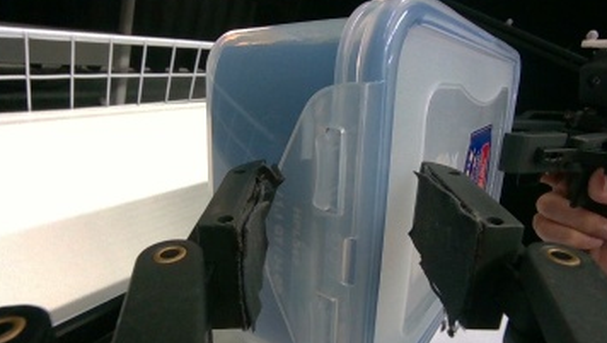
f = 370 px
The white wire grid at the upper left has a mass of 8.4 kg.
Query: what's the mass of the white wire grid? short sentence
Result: The white wire grid has a mass of 8.4 kg.
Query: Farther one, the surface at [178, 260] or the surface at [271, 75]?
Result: surface at [271, 75]
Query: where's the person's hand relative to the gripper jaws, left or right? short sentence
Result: The hand is to the right of the jaws.
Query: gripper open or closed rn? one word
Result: Open
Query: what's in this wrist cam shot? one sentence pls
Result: A clear, bluish plastic container with a lid stands between two black gripper jaws, with a white surface behind it.
